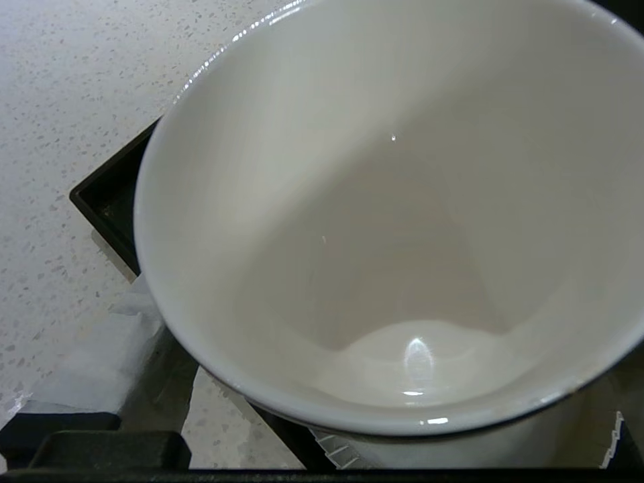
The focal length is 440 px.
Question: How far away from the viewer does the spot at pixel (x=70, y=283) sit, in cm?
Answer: 23.3 centimeters

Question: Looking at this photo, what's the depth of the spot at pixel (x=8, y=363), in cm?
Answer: 21.9 centimeters

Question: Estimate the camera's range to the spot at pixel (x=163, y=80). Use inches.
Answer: 11.2 inches

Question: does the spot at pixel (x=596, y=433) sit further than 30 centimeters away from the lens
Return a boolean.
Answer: False

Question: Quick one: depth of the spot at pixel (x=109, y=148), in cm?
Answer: 26.8 centimeters

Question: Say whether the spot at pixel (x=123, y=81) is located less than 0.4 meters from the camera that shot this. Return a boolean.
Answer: True

